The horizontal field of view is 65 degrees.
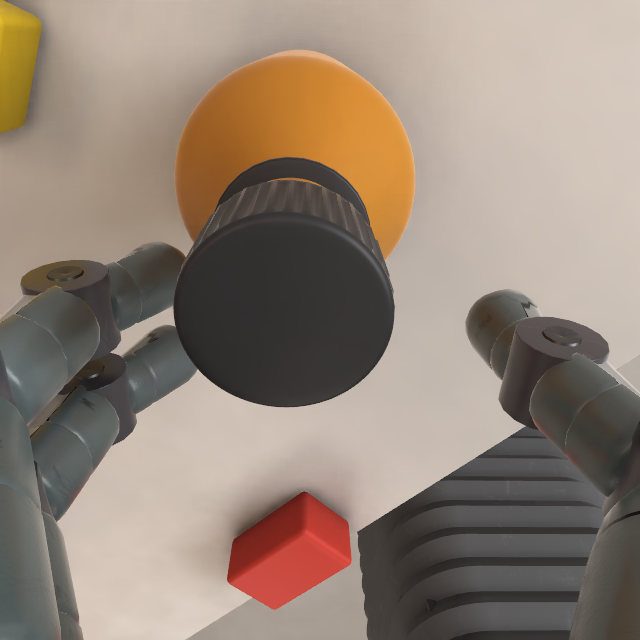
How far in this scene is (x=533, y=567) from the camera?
529 mm

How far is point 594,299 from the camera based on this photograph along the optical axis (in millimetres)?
222

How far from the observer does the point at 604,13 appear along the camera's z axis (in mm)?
169

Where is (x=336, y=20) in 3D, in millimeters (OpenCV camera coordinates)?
(6, -100, 169)

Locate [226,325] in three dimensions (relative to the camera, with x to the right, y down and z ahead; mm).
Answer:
(-12, 1, 62)

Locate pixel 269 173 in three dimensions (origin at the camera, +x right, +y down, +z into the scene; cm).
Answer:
(-0.8, -2.4, 8.2)

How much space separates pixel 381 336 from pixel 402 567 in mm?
595

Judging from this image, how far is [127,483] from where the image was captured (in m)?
0.271

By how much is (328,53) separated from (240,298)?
144 millimetres

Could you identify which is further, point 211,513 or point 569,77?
point 211,513

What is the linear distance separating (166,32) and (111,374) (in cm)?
12.4

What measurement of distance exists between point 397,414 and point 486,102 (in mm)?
145

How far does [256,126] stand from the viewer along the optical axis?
96 mm

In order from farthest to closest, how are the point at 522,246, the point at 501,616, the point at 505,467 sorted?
the point at 505,467, the point at 501,616, the point at 522,246

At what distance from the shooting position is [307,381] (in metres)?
0.067

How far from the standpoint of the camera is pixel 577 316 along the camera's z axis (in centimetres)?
22.6

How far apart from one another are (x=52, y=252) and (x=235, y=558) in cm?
18.5

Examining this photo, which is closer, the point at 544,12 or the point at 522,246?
the point at 544,12

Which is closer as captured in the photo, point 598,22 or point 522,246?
point 598,22

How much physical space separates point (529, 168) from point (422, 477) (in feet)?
0.545

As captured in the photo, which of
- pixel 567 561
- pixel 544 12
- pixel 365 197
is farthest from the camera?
pixel 567 561

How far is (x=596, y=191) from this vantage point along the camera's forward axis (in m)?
0.199

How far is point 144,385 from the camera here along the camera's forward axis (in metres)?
0.116
